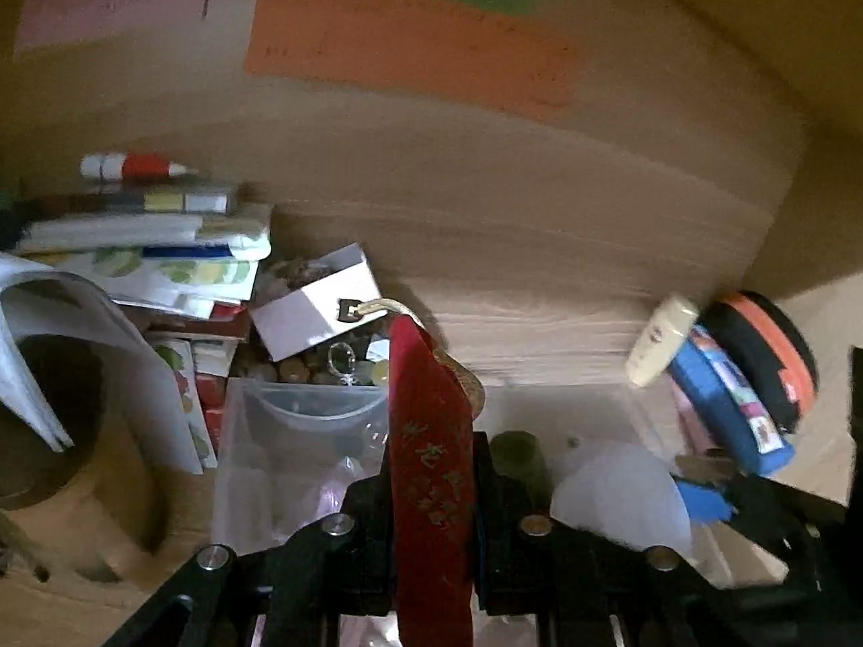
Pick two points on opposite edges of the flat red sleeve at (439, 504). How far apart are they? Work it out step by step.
Real span ≈ 1.8 cm
Endpoints: (391, 506), (475, 504)
Span in pixels = √((475 − 391)² + (506 − 504)²) = 84 px
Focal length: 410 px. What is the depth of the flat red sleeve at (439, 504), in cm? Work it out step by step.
Depth = focal length × real span / span in pixels = 410 × 1.8 / 84 = 8.8 cm
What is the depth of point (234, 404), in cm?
18.5
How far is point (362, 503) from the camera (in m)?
0.088
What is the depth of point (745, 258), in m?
0.378
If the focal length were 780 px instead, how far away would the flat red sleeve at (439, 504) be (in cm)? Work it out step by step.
Depth = focal length × real span / span in pixels = 780 × 1.8 / 84 = 16.7 cm
